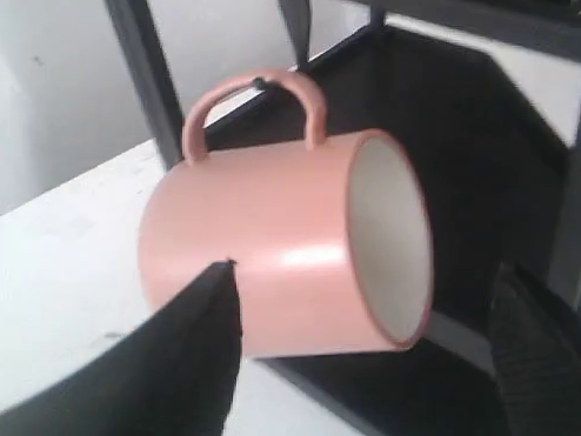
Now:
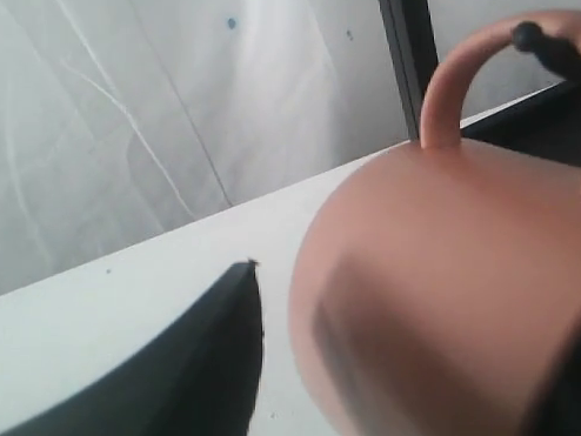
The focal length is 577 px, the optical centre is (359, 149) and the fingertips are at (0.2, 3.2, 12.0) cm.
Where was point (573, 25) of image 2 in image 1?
[278, 75]
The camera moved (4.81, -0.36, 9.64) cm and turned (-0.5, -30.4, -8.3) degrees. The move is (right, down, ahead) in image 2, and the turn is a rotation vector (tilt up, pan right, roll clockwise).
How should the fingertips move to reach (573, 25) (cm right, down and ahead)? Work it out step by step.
Same point in image 1: (278, 75)
Lens distortion: small
With the camera's turn undone = (278, 75) rotated by (0.5, 30.4, 8.3) degrees = (609, 76)
Disparity in y = 76 - 25 = 51 px
Pixels from centre = 76 - 149 = -73 px
Depth = (focal length × move down - pixels from centre × move ahead) / disparity = (577 × (-0.36) - (-73) × 9.64) / 51 = (-207.72 - (-703.72)) / 51 = 496 / 51 = 9.7 cm
Right of the camera = (x - centre x) × depth / focal length = (573 - 359) × 9.7 / 577 = 3.6 cm
Down from the camera = (y - centre y) × depth / focal length = (25 - 149) × 9.7 / 577 = -2.1 cm
Offset = (right, down, depth) - fingertips = (3.6, -2.1, 9.7) - (0.2, 3.2, 12.0) = (3.4, -5.3, -2.3) cm
Would the fingertips close on that exact spot? no
